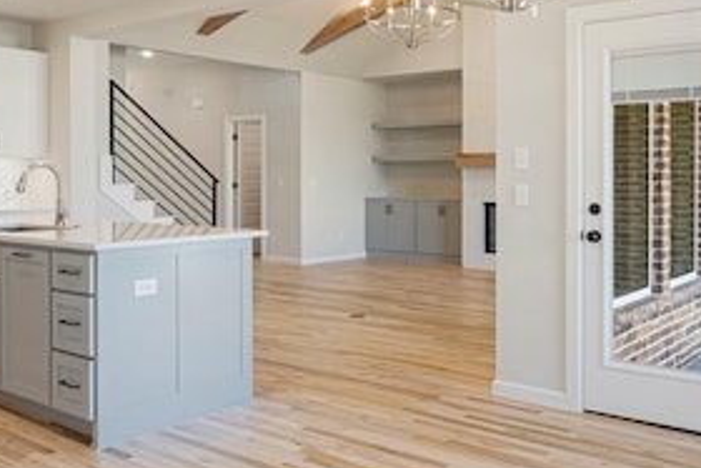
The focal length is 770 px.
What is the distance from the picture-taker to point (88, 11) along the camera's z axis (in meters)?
7.11

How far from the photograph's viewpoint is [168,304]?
12.5 ft

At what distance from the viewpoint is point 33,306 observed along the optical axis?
12.7 feet

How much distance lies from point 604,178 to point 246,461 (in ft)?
7.04

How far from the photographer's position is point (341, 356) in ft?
17.3

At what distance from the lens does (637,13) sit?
3603mm

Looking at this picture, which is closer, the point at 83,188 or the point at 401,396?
the point at 401,396

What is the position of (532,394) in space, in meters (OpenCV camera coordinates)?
(0.98, 0.85, 4.15)

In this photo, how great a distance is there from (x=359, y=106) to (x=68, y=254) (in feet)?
26.3

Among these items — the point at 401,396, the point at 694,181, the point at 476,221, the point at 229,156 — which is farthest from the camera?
the point at 229,156

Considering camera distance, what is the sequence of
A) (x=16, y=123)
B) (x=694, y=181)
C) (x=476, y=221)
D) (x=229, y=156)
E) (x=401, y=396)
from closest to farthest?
(x=694, y=181) < (x=401, y=396) < (x=16, y=123) < (x=476, y=221) < (x=229, y=156)

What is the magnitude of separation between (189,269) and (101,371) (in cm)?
62

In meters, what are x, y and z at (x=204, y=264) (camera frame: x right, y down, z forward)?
(-0.72, 0.14, 3.93)

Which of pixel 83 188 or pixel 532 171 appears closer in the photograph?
pixel 532 171

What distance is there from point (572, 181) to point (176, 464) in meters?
2.28

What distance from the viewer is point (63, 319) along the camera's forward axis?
12.0ft

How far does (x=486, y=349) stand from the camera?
543cm

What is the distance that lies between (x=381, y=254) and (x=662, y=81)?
312 inches

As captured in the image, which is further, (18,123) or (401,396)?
(18,123)

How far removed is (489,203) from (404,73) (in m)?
2.40

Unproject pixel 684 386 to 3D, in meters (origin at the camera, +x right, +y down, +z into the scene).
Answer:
(1.59, 0.72, 3.63)

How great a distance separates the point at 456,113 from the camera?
11.1 metres

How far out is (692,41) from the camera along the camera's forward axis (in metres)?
3.46
